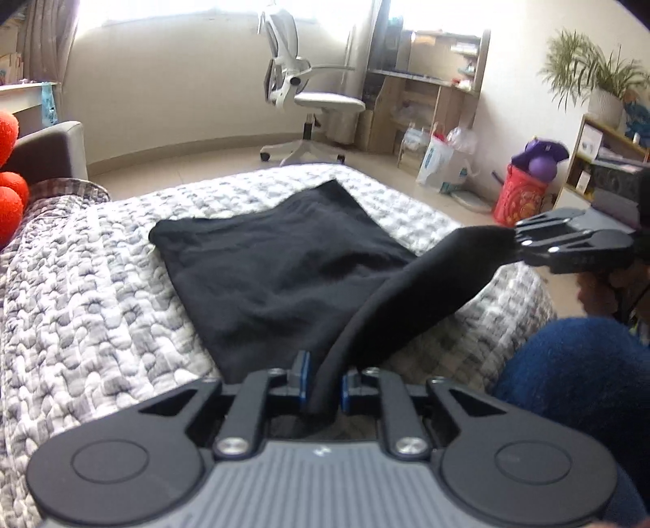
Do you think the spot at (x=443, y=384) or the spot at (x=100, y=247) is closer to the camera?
the spot at (x=443, y=384)
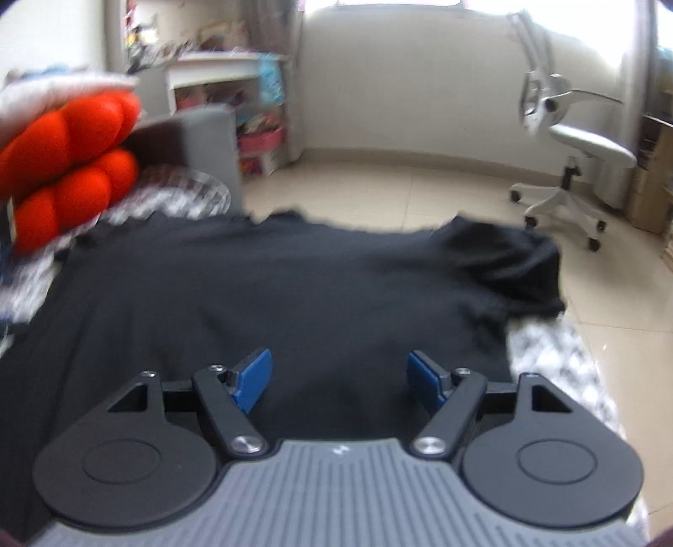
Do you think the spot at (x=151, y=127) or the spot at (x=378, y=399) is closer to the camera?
the spot at (x=378, y=399)
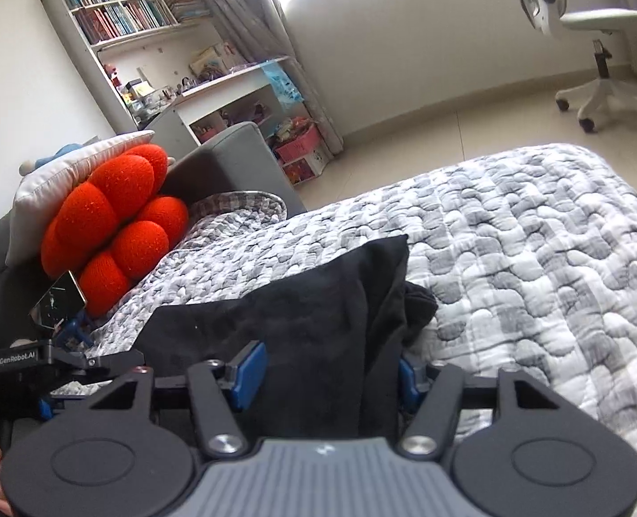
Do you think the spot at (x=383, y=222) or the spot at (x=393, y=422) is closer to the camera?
the spot at (x=393, y=422)
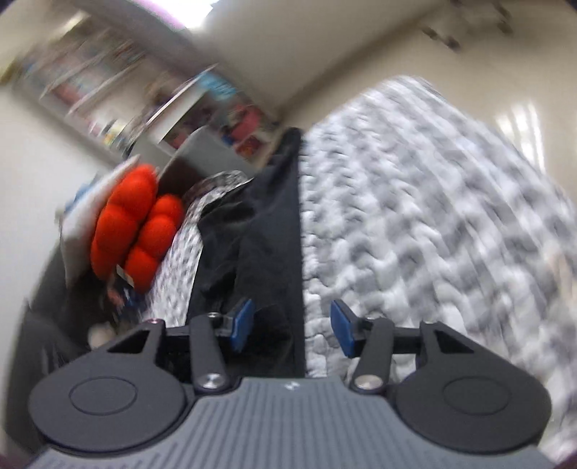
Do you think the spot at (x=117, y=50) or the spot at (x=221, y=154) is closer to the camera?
the spot at (x=221, y=154)
